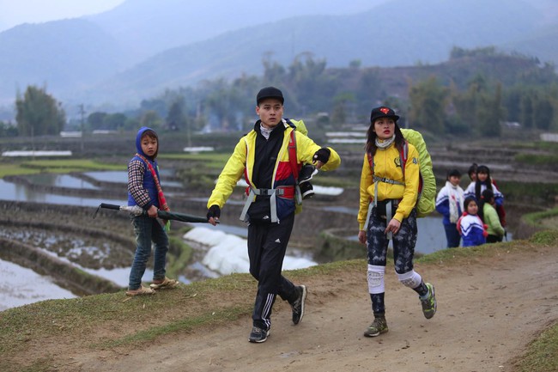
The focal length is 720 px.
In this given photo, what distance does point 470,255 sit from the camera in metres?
10.3

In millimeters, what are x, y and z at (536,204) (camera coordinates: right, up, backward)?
(11063, -810, -30766)

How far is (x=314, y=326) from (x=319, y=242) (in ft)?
62.0

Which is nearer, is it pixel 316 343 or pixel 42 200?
pixel 316 343

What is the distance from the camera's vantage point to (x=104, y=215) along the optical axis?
36469 mm

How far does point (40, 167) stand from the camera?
60.4m

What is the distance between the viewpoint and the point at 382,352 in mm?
5957

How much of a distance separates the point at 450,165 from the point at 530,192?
13409 millimetres

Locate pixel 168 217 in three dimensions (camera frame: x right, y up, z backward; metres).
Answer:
(-1.12, -0.32, -7.29)

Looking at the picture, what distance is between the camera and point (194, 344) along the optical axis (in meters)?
6.40

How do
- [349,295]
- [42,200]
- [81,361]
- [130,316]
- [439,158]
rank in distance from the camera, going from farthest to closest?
[439,158] → [42,200] → [349,295] → [130,316] → [81,361]

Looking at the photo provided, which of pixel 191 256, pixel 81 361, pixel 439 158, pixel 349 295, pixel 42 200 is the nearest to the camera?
pixel 81 361

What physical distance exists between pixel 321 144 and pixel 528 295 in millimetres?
71611

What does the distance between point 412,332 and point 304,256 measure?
1863 cm

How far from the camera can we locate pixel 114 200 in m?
42.7

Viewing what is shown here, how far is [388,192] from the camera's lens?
21.1ft

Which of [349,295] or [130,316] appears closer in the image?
[130,316]

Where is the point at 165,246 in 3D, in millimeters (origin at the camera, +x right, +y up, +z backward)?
(-1239, -654, -7812)

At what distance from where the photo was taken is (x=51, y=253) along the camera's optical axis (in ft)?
86.8

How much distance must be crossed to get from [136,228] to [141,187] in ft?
1.64

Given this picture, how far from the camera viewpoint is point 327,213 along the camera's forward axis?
104 ft

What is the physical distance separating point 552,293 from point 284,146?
12.4 ft

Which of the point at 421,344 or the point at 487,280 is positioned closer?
the point at 421,344
